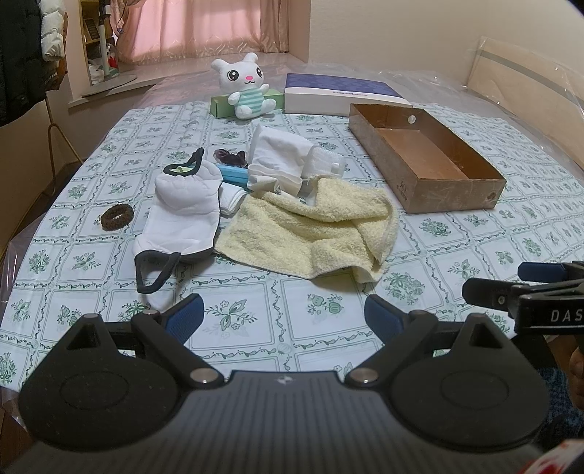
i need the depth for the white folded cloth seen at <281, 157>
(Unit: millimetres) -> Approx. 379 mm.
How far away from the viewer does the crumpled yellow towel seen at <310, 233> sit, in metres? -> Approx. 0.32 m.
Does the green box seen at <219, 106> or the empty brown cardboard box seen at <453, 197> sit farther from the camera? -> The green box.
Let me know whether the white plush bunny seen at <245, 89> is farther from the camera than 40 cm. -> Yes.
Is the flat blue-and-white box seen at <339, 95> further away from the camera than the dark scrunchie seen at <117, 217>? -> Yes.
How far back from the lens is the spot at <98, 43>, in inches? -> Approx. 45 in.
